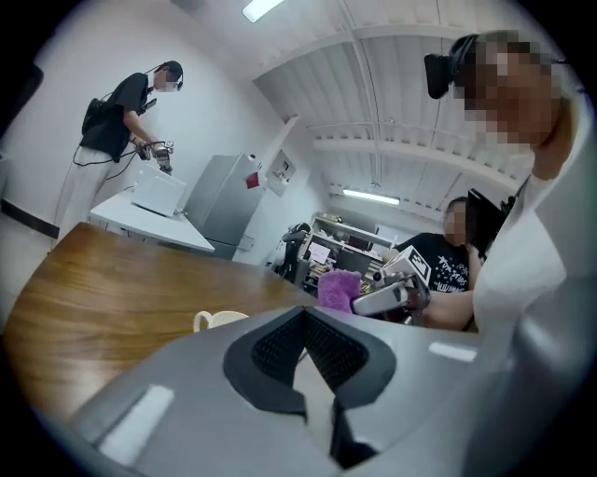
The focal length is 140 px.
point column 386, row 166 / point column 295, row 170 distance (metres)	1.97
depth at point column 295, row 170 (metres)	2.64
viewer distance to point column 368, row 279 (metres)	2.77
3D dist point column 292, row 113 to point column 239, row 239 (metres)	2.58
